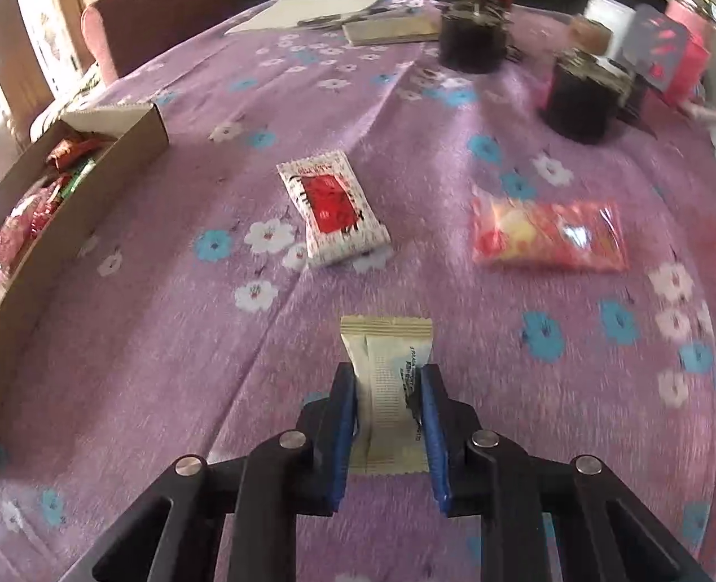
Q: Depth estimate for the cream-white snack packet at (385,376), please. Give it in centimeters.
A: From where the picture was taken, the cream-white snack packet at (385,376) is about 11.6 cm away.
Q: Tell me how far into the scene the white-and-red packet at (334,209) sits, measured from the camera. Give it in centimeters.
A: The depth at the white-and-red packet at (334,209) is 16.2 cm.
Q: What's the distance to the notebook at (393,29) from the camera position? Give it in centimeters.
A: The notebook at (393,29) is at a depth of 32.0 cm.
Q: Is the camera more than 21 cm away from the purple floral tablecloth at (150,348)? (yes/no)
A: No.
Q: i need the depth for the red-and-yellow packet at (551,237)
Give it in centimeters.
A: The range from the camera to the red-and-yellow packet at (551,237) is 14.3 cm.
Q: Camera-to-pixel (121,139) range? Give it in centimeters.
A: The distance from the camera to pixel (121,139) comes out to 18.0 cm.
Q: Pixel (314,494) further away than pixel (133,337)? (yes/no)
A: No.
